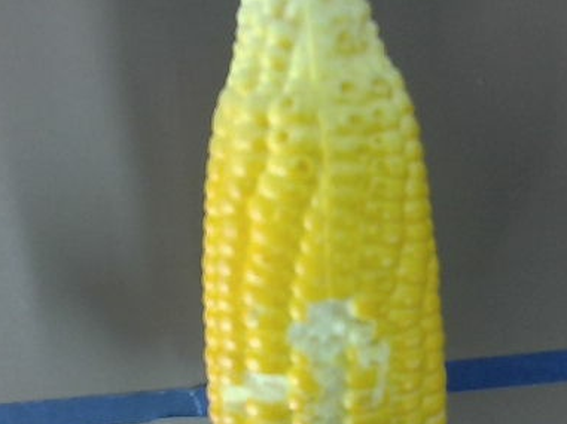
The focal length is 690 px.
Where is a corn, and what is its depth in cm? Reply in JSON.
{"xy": [325, 326], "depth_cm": 12.2}
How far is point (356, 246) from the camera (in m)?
0.120
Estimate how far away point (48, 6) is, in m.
0.168
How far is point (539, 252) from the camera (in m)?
0.189
